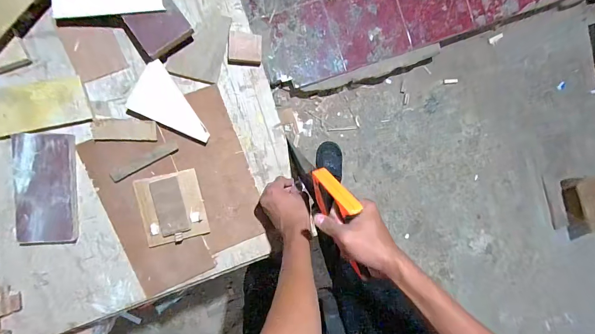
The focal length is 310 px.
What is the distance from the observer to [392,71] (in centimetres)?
131.6

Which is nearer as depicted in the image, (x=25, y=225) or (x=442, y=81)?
(x=25, y=225)

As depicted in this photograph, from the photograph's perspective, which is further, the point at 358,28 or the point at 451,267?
the point at 451,267

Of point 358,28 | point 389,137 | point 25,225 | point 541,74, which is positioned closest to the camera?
point 25,225

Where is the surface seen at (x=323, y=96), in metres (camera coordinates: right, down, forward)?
(0.113, -0.313, 1.352)

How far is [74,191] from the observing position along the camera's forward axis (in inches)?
22.56

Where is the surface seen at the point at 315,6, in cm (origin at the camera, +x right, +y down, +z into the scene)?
(7.2, -64.0, 122.4)

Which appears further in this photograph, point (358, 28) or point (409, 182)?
point (409, 182)

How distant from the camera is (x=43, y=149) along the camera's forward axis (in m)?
0.55

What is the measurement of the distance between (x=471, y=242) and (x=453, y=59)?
0.87 metres

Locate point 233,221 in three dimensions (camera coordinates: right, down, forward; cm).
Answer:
(-12.9, 11.0, 61.6)

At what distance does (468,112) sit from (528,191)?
502 mm

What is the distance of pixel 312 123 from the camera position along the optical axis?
1359mm

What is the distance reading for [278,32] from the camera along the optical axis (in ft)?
3.96

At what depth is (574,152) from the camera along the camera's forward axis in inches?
64.77

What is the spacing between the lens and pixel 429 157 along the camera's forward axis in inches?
57.27

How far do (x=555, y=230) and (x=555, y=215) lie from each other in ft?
0.27

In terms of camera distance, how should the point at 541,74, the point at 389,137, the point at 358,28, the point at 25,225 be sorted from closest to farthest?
the point at 25,225
the point at 358,28
the point at 389,137
the point at 541,74

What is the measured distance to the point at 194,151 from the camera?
596mm

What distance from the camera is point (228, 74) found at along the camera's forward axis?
2.008 ft

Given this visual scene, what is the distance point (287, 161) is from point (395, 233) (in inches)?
38.03

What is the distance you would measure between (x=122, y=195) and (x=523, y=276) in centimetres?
183.6

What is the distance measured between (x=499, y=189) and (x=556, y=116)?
0.55 meters
